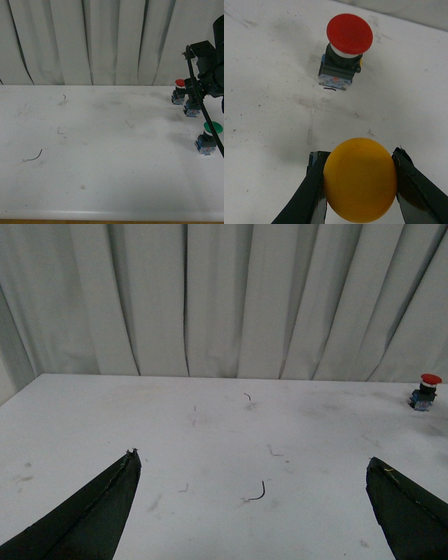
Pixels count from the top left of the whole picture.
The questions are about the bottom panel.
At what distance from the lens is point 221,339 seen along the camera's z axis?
634mm

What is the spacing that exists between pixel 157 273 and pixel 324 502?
498 mm

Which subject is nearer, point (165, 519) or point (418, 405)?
point (165, 519)

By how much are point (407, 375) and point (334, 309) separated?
28.5cm

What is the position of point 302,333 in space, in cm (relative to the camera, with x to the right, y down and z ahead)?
(17.4, -14.0, 62.0)

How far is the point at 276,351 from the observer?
2.132 feet

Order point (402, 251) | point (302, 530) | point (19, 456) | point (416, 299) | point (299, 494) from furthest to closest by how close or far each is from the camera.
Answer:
1. point (416, 299)
2. point (402, 251)
3. point (19, 456)
4. point (299, 494)
5. point (302, 530)

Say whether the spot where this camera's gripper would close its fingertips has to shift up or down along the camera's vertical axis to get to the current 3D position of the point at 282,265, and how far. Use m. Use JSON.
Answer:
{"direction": "up", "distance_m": 0.271}

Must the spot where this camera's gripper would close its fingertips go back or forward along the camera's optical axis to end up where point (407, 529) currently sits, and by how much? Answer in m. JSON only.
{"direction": "back", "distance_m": 0.022}

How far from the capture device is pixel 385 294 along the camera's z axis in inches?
22.32

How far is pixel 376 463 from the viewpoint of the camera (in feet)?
0.311

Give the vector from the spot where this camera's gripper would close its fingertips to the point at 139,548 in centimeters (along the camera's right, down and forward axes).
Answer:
(-11.0, 15.8, 22.3)

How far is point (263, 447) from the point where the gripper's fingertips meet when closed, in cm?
39.6

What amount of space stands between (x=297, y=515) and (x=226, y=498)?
9.9 cm

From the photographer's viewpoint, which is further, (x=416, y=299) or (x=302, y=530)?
(x=416, y=299)

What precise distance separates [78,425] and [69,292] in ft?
0.898

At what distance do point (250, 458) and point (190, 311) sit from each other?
0.328m

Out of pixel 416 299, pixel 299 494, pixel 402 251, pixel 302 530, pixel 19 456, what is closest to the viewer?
pixel 302 530

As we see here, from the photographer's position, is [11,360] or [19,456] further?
[11,360]

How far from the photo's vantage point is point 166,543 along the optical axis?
331 millimetres

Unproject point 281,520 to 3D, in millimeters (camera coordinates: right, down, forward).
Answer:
(74, 164, 365)

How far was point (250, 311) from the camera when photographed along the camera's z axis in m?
0.584

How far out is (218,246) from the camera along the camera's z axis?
51.8cm

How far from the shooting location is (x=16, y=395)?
1.963 ft

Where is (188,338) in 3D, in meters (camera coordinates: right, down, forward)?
(-0.081, -0.129, 0.630)

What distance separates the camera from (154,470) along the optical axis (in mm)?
430

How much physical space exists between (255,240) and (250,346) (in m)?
0.214
